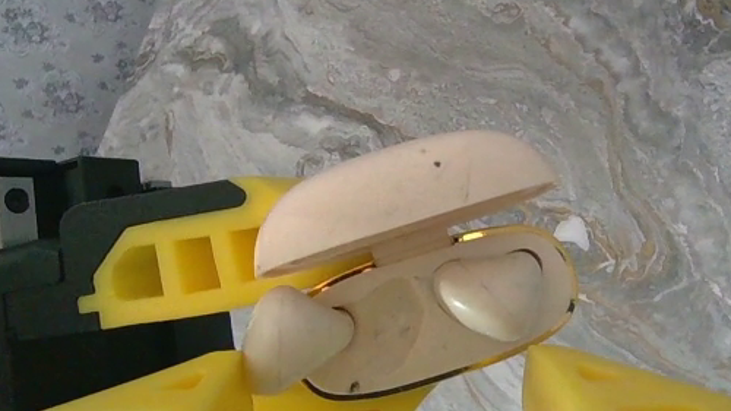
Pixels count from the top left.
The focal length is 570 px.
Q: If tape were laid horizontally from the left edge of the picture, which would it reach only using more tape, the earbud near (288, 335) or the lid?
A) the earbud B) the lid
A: B
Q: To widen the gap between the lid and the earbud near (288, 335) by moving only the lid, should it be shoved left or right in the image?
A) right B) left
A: A
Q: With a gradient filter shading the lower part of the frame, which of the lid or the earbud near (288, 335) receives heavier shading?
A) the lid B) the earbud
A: B
